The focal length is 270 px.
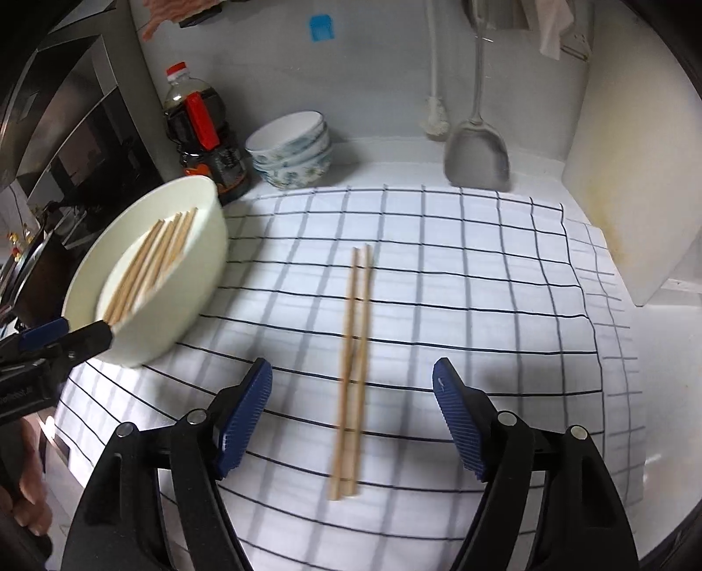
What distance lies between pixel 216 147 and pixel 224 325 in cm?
27.0

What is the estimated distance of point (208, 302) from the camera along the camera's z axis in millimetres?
274

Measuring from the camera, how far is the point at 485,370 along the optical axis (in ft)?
0.649

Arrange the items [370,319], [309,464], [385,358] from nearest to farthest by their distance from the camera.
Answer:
[309,464]
[385,358]
[370,319]

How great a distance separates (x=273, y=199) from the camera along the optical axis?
348mm

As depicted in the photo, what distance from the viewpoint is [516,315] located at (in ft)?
0.717

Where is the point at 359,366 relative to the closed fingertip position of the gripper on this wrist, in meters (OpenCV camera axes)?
(0.004, 0.018, 0.085)

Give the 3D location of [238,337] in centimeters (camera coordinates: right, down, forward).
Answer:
(-11.0, 3.7, 24.4)

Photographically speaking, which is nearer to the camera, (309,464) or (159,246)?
(309,464)

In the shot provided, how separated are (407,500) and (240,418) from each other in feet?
0.482

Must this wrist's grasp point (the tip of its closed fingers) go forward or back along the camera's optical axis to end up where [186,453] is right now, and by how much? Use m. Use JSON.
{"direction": "back", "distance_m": 0.075}

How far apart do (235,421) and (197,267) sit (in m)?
0.206

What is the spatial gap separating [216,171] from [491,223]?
39.0 centimetres

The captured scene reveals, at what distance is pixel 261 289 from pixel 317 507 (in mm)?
214

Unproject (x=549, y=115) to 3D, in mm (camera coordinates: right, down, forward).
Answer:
(312, -291, 265)

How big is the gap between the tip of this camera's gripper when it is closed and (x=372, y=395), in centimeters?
8.1

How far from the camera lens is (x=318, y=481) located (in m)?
0.165

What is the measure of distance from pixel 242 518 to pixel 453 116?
0.531 m

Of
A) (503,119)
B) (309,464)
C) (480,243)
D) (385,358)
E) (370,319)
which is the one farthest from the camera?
(503,119)

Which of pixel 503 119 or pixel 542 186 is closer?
pixel 503 119

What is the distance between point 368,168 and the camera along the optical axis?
39.6 centimetres

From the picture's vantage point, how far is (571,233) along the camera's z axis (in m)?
0.250

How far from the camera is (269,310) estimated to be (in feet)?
0.848

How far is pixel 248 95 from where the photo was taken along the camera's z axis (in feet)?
1.059

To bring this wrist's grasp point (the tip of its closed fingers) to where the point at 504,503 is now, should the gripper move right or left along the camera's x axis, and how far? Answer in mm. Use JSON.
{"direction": "right", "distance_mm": 34}

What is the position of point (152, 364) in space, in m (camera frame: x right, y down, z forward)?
(-0.225, 0.073, 0.236)

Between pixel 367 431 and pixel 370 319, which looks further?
pixel 370 319
